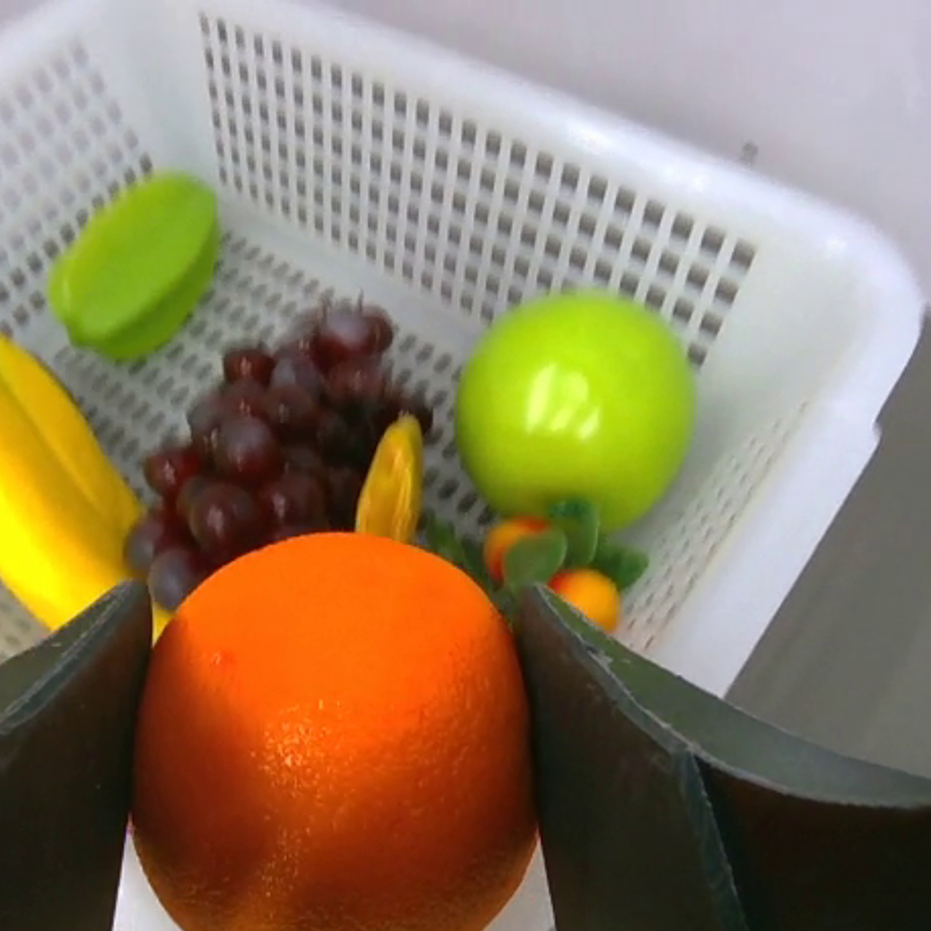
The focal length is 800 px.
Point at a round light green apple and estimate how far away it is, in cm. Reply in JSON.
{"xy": [574, 407], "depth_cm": 24.0}
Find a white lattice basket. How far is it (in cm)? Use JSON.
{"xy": [808, 267], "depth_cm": 22.7}
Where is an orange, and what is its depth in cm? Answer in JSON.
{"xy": [330, 755], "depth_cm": 9.8}
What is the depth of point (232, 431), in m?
0.240
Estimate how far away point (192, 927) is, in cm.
9.1
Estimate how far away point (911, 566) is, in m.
0.282
